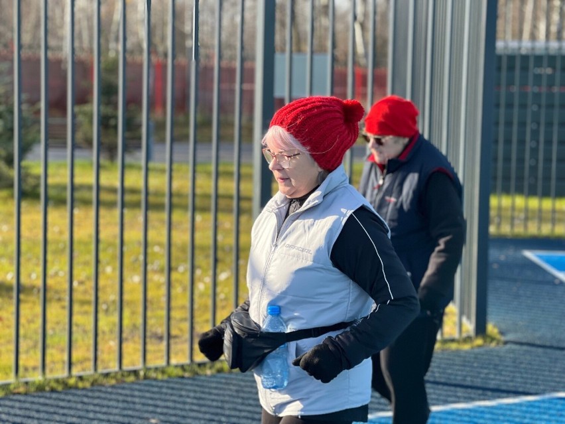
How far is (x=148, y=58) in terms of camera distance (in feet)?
34.7

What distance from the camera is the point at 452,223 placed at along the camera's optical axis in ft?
25.9

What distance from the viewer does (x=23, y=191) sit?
27.3 meters

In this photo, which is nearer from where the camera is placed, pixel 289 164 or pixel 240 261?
pixel 289 164

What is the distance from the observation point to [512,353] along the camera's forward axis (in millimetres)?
12758

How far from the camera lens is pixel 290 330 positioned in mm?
5633

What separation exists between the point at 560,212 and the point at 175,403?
18812mm

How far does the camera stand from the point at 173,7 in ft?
34.6

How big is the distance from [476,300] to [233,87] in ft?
192

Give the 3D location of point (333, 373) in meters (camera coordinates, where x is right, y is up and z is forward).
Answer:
(0.14, -0.45, 5.21)

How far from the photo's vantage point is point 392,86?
12.4 metres

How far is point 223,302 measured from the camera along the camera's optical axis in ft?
51.7

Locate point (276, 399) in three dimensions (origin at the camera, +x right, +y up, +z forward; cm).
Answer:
(-2, -59, 577)

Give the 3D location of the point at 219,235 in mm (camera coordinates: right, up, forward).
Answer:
(-786, -299, 23141)

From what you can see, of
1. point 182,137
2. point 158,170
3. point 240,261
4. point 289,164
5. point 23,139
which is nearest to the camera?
point 289,164

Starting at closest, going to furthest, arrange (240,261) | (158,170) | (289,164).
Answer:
(289,164), (240,261), (158,170)

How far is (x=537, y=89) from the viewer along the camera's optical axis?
29.1 m

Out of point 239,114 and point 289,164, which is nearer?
point 289,164

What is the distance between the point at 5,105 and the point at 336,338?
72.5 ft

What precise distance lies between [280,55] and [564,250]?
9.91 meters

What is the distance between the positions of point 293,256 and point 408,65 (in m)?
6.99

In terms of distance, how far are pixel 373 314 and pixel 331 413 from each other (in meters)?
0.43

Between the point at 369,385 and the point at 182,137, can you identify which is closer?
the point at 369,385
